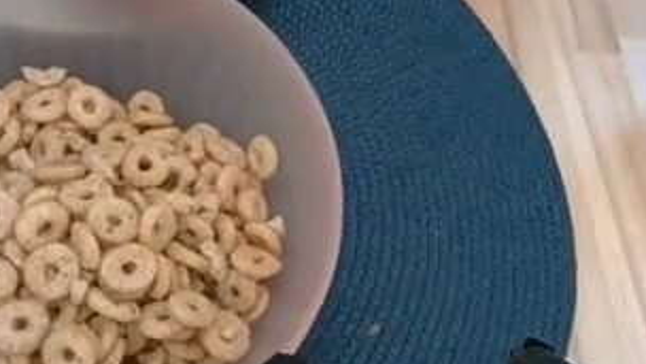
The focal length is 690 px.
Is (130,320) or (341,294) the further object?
(341,294)

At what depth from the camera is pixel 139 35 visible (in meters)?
0.248

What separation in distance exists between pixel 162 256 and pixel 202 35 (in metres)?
0.076

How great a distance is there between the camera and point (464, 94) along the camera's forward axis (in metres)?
0.327

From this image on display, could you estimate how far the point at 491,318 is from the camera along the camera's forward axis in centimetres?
27.9

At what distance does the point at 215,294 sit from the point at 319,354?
5.1 centimetres

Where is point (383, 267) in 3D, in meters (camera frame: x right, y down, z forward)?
(0.025, 0.035, 0.276)

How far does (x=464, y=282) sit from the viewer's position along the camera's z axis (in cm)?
28.3

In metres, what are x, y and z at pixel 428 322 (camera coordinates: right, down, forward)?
(0.042, 0.056, 0.270)

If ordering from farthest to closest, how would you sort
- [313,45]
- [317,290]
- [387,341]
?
[313,45] → [387,341] → [317,290]

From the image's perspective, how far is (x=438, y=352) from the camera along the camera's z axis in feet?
0.871

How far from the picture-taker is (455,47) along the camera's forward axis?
337mm

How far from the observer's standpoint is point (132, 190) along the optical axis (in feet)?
0.757

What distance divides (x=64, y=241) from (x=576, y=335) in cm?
21.0

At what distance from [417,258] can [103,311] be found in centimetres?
13.1

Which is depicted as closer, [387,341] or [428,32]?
[387,341]

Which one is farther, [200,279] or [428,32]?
[428,32]

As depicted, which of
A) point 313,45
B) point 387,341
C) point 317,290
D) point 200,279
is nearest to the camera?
point 317,290

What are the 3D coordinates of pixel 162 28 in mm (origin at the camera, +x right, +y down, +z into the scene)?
(-55, -52, 244)

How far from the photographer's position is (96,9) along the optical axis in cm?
24.5

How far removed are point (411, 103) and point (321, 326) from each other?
115mm

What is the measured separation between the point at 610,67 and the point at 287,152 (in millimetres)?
215

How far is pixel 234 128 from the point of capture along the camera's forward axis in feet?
0.814
